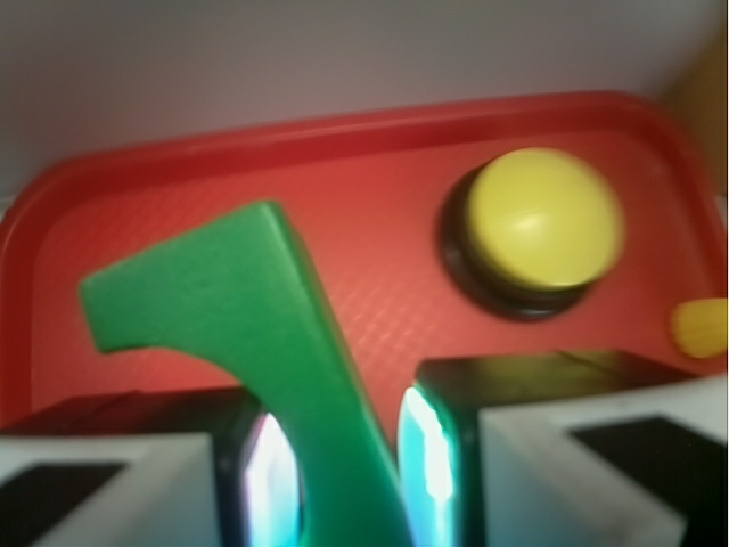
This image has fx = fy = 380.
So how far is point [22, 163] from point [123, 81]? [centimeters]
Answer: Close to 7.8cm.
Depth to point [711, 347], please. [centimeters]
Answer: Somewhere near 18.3cm.
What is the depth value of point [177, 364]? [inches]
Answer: About 6.9in from the camera.
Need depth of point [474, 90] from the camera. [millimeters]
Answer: 205mm.
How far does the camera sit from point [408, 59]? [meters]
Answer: 0.179m, roughly.
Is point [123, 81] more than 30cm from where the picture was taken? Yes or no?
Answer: No
